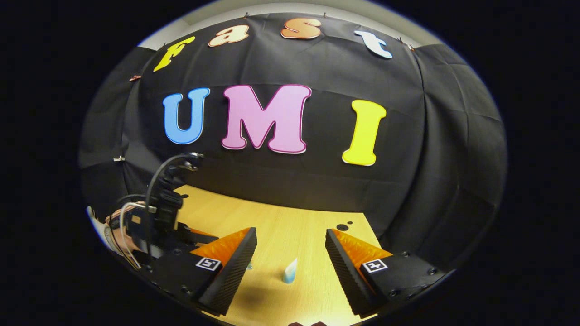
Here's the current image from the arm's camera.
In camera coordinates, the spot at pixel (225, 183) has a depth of 701 mm.
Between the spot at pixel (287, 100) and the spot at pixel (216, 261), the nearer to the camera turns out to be the spot at pixel (216, 261).
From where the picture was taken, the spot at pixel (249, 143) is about 581 mm away.
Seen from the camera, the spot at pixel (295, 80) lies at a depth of 475 mm.
